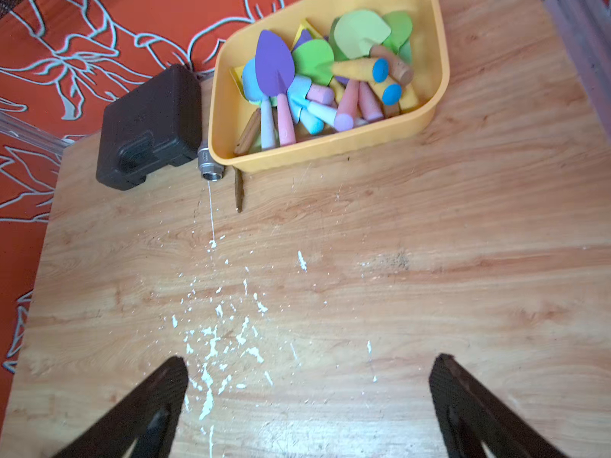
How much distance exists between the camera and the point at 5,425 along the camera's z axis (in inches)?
22.32

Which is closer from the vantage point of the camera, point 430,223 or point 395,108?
point 430,223

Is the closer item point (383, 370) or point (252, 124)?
point (383, 370)

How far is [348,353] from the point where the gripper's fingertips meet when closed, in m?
0.257

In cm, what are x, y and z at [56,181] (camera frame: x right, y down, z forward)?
(-74.0, -13.0, 76.9)

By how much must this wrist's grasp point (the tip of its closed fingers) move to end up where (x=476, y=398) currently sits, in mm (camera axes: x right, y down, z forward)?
(47, -4, -23)

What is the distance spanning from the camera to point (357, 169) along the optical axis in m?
0.380

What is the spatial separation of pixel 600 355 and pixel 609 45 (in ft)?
1.115

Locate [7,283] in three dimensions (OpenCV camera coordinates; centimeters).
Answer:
(-73.4, 12.6, 64.4)

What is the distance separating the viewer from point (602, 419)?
0.230 metres

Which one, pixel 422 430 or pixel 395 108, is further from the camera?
pixel 395 108

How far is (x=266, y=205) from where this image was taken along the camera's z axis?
1.417 ft

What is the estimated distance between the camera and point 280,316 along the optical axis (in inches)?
14.80

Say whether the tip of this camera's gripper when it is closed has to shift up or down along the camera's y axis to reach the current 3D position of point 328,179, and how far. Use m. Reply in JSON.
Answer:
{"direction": "up", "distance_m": 0.121}

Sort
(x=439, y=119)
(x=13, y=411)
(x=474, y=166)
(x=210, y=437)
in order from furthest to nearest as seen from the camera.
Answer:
(x=13, y=411) > (x=210, y=437) > (x=439, y=119) > (x=474, y=166)

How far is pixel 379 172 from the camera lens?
365mm

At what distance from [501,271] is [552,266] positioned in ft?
0.147

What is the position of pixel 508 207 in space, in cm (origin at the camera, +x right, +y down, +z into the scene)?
(23.5, -2.3, 29.3)

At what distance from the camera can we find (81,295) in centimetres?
57.0

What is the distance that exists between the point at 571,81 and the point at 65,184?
3.495ft

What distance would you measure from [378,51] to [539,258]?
30.8 cm

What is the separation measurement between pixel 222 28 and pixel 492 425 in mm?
669

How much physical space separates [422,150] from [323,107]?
0.151m

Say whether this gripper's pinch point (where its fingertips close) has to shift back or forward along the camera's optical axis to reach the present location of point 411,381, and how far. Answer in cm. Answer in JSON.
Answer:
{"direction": "forward", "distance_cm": 19.8}

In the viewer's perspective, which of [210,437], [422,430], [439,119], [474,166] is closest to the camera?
[422,430]

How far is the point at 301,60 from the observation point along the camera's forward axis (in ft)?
1.389

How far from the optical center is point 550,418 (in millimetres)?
243
